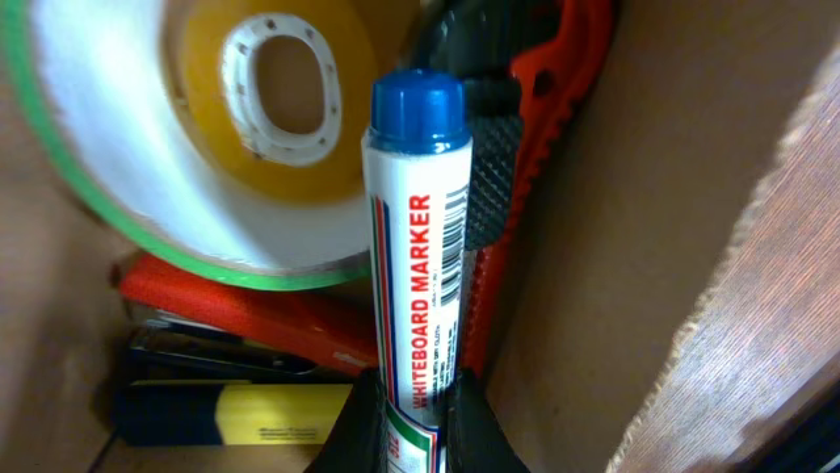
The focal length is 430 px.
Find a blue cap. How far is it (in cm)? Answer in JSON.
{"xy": [418, 109], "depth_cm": 5.5}
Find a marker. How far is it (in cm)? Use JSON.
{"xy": [418, 139], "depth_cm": 5.6}
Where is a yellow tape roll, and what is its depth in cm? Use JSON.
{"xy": [324, 181], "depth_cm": 12.2}
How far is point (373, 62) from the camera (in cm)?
11.1
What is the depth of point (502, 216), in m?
0.079
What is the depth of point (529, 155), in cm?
8.0
